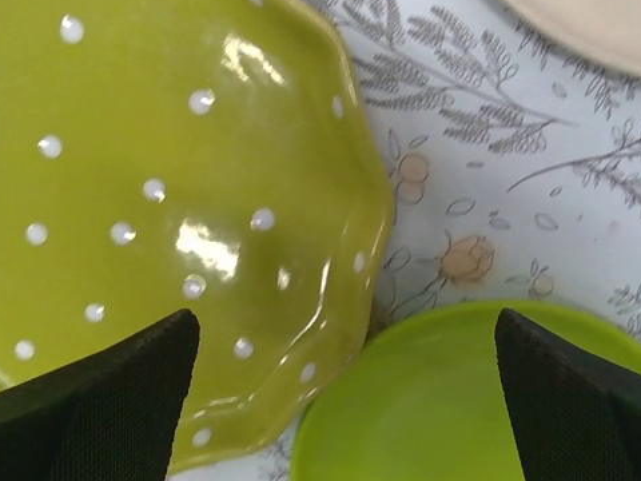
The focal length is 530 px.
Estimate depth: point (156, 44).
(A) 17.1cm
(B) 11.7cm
A
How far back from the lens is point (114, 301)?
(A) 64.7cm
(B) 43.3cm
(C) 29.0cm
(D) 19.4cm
D
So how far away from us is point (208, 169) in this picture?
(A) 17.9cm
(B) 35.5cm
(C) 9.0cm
A
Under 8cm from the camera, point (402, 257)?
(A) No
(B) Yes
A
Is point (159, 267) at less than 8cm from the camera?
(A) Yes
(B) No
B
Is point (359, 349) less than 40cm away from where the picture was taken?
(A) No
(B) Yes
B
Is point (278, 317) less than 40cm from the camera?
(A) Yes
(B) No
A
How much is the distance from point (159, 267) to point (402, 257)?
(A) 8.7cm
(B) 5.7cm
A
